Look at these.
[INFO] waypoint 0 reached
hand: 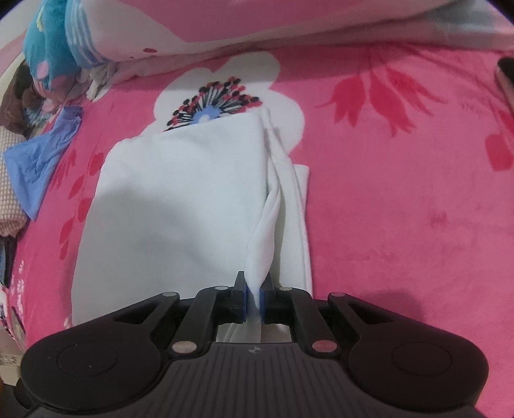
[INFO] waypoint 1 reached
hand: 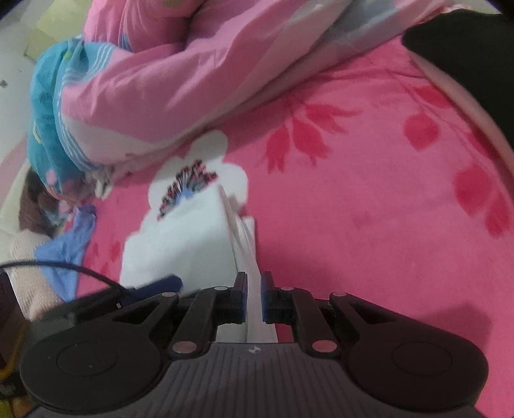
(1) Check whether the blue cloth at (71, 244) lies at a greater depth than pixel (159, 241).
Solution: Yes.
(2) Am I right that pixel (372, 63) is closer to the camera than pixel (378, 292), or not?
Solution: No.
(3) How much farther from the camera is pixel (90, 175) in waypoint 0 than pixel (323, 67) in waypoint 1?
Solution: 4.6cm.
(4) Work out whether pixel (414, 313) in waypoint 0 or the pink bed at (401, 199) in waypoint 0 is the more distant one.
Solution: The pink bed at (401, 199) in waypoint 0.
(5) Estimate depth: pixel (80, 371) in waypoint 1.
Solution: 3.8cm.
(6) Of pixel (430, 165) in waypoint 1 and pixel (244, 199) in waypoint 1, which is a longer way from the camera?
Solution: Pixel (244, 199) in waypoint 1.
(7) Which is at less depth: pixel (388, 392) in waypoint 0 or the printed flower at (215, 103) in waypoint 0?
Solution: Pixel (388, 392) in waypoint 0.
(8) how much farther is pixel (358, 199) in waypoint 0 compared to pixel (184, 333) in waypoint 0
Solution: 11.3cm.
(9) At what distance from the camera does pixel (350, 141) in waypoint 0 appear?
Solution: 19.0cm.
